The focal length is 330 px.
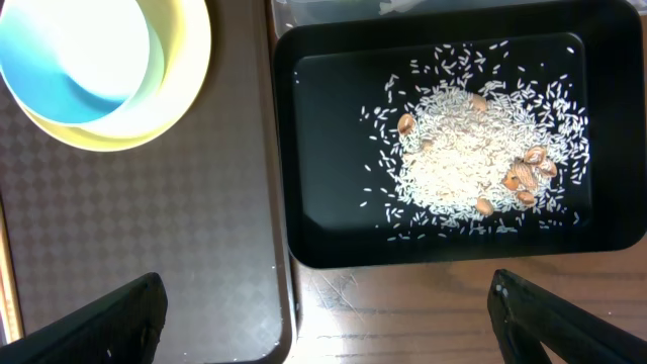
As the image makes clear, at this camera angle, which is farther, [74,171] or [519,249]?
[74,171]

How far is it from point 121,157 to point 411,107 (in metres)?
0.265

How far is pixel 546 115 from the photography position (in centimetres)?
27.8

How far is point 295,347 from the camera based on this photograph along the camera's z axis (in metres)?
0.300

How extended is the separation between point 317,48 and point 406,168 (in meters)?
0.127

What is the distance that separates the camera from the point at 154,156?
298 millimetres

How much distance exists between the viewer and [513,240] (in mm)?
280

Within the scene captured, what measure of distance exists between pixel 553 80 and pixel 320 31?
0.662ft

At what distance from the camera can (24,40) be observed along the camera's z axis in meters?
0.262

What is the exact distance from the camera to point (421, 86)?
282 millimetres

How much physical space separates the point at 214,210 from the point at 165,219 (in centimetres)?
4.8

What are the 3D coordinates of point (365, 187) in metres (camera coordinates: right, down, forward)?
(0.039, 0.006, 0.288)

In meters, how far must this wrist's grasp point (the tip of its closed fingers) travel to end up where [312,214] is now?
0.197

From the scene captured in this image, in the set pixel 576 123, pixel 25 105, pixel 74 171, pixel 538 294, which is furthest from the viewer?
pixel 74 171

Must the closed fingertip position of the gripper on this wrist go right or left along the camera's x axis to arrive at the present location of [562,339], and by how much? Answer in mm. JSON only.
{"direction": "right", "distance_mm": 48}

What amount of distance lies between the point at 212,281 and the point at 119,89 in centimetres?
19.4

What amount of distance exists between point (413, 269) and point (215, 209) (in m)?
0.186

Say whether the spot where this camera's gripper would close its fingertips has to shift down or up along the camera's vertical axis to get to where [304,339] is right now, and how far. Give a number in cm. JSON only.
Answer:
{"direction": "down", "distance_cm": 11.1}

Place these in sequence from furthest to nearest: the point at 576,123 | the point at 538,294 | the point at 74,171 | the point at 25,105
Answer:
the point at 74,171 > the point at 576,123 > the point at 25,105 > the point at 538,294

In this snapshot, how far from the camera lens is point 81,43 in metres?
0.292

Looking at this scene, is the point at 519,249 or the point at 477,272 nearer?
the point at 519,249

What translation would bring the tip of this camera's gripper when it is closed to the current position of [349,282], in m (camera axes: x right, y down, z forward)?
(0.026, 0.057, 0.201)

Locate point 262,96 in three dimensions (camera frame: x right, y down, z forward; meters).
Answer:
(-0.051, -0.074, 0.290)

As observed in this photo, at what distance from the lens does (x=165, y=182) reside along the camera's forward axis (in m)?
0.298

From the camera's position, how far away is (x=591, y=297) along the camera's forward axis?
28.6 centimetres

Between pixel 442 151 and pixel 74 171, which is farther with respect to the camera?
pixel 74 171

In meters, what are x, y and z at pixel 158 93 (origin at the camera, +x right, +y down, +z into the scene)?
(-0.146, -0.078, 0.294)
